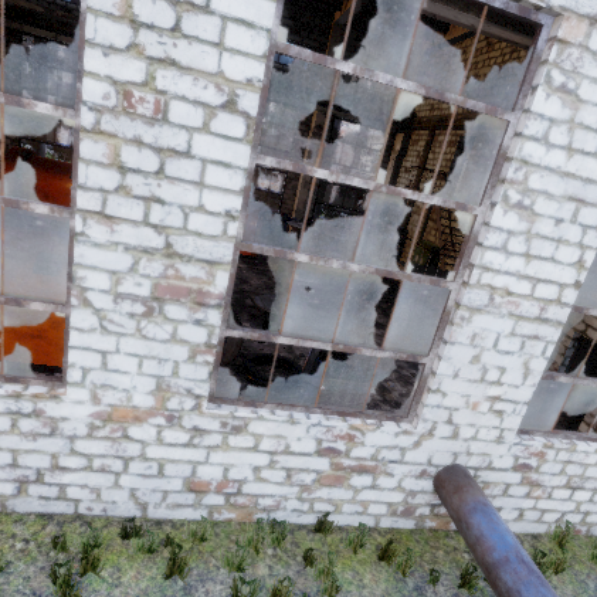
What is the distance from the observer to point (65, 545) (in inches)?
209

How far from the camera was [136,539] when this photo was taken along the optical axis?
548 cm

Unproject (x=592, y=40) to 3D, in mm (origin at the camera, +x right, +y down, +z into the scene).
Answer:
(3136, -2741, 4847)

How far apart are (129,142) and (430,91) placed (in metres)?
3.17

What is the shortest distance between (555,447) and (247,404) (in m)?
4.78

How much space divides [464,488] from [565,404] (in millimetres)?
6428

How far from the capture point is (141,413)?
555cm

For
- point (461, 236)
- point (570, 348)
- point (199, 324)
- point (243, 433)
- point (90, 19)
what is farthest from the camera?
point (461, 236)

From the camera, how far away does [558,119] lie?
16.7 feet

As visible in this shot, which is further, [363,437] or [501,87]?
[501,87]

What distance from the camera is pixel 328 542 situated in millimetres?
6295

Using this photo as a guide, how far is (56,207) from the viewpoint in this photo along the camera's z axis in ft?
15.8

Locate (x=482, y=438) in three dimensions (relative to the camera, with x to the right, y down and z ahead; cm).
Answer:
(271, 207, 647)

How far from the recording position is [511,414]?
640 cm

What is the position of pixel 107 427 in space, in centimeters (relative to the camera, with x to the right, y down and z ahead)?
(-232, 158, 555)

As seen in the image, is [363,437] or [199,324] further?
[363,437]

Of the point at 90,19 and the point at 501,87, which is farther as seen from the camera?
the point at 501,87

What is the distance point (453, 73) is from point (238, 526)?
62.4 ft

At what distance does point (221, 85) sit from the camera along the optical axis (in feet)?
14.8

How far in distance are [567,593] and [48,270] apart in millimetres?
9532

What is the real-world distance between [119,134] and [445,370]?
4731 millimetres

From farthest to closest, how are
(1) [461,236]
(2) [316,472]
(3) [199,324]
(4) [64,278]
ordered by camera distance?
1. (1) [461,236]
2. (4) [64,278]
3. (2) [316,472]
4. (3) [199,324]

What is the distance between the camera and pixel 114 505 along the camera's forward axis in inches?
234
